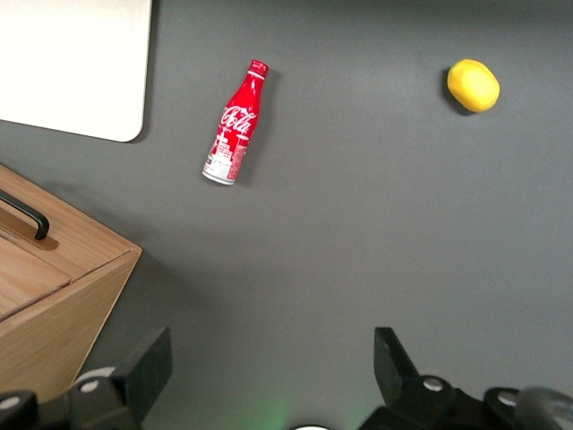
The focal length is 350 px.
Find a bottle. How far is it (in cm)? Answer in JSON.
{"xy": [239, 118], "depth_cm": 49.9}
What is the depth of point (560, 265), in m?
0.57
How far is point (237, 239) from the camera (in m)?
0.59
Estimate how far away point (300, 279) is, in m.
0.60
